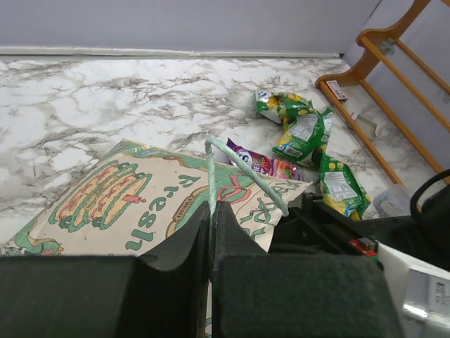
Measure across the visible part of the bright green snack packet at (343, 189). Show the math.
Actual span ≈ 10.8 cm
Edge pixels: (320, 176), (369, 203)
Span in pixels = sqrt((369 - 320)^2 + (203 - 176)^2) = 56 px
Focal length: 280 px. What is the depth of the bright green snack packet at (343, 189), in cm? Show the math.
Distance from the camera = focal length * actual span / span in pixels = 280 * 10.8 / 56 = 54.0 cm
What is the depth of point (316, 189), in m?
0.552
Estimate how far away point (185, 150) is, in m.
0.519
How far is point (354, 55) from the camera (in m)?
0.909
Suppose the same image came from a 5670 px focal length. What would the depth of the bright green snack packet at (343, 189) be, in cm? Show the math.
Distance from the camera = focal length * actual span / span in pixels = 5670 * 10.8 / 56 = 1093.5 cm
